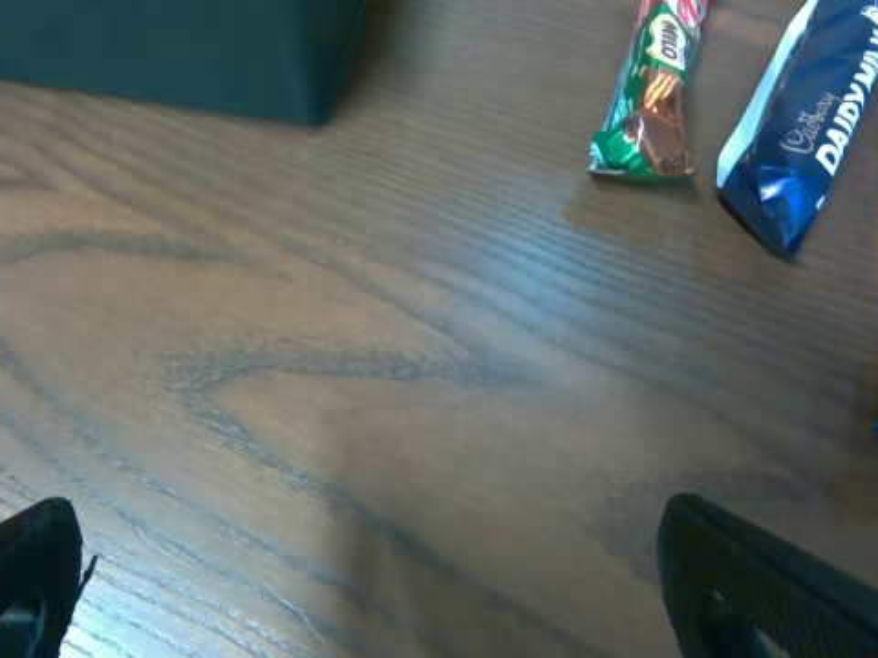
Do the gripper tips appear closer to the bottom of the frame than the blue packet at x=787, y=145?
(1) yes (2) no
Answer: 1
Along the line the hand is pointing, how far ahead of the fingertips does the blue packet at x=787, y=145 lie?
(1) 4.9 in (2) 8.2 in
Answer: 1
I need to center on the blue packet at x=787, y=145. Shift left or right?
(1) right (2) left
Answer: 1
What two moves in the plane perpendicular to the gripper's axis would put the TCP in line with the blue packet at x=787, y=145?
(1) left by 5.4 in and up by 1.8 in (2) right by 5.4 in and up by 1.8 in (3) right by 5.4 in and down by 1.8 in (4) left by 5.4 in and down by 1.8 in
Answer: 2
